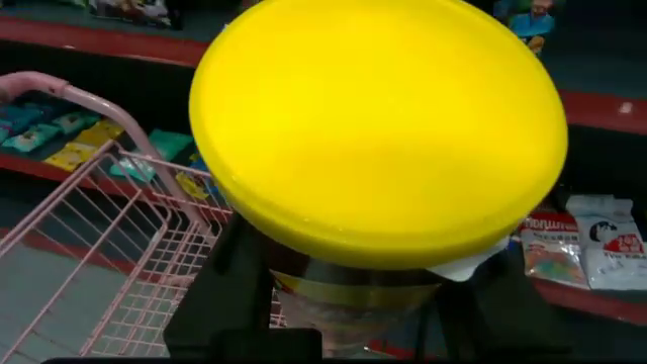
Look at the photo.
### In this picture, how far from the camera is the point at (602, 82) (centimetres)? Answer in a sentence.
The distance between the lens and the point at (602, 82) is 47.3 cm.

### Need depth of the point at (154, 30) from the camera. Give it in centimetres. Answer in a sentence.
In this image, the depth of the point at (154, 30) is roughly 59.4 cm.

### How far back from the lens is the point at (619, 306) (centimetres)? Answer in a sentence.
The point at (619, 306) has a depth from the camera of 67.3 cm.

### Compared with the point at (585, 137), is the point at (40, 164) closer to the camera? Write 1 for yes and 0 for no.
0

